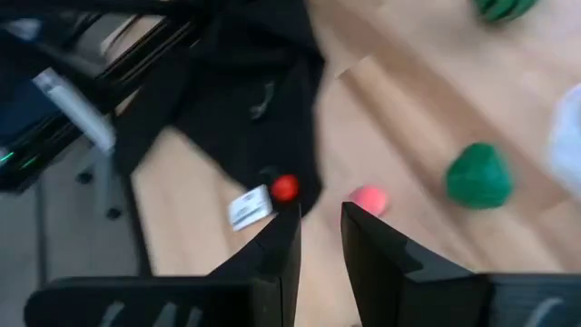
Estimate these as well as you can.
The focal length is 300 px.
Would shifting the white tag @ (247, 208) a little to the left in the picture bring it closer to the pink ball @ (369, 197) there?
No

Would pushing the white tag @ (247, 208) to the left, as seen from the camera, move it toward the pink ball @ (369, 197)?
No

